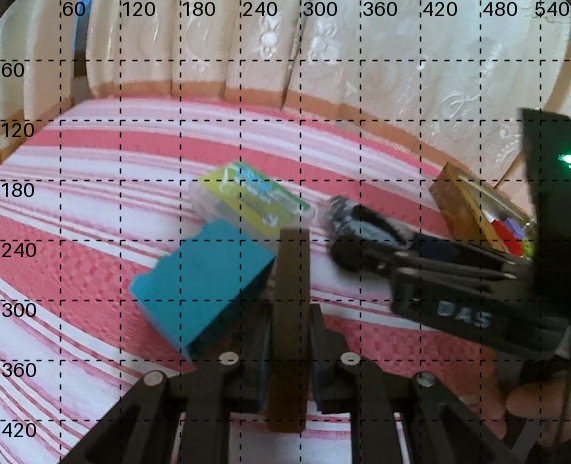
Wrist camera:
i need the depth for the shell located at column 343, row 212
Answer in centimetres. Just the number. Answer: 16
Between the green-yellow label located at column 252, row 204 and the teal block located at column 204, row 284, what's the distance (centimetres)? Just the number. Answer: 7
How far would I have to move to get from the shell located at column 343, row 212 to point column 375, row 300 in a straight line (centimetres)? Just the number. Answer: 7
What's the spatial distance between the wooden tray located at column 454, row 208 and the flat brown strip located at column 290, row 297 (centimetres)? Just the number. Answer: 26
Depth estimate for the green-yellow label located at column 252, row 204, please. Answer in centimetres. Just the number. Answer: 15
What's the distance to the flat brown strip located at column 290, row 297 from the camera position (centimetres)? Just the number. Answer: 11
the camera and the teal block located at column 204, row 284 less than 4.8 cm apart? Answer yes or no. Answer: no
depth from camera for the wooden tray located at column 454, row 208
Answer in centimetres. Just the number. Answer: 25
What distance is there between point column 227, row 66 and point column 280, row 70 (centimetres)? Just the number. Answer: 8
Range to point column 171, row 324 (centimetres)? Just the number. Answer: 9
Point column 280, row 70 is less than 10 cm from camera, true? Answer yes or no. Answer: no
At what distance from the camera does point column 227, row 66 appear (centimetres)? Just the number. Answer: 32
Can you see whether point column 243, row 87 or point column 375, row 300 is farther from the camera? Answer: point column 243, row 87
